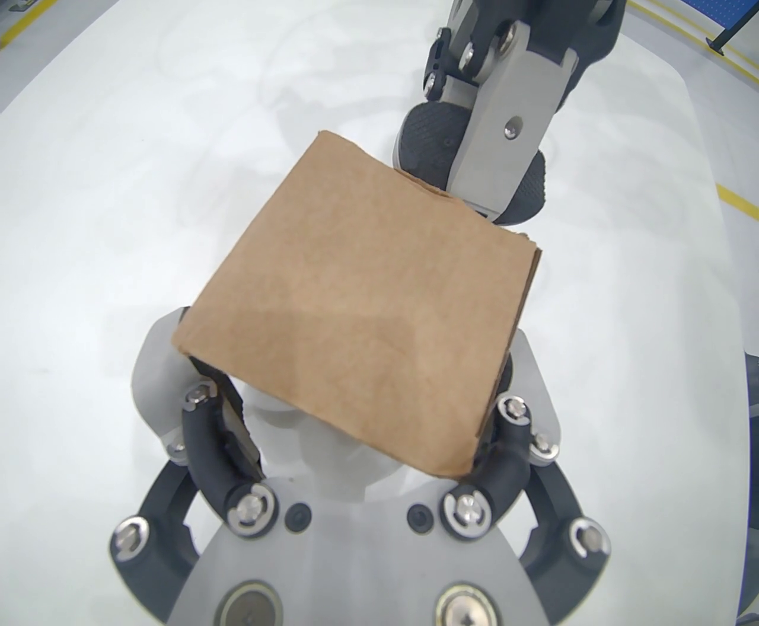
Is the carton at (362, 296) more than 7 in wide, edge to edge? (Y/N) N
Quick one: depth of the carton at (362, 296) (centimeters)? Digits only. 7.6
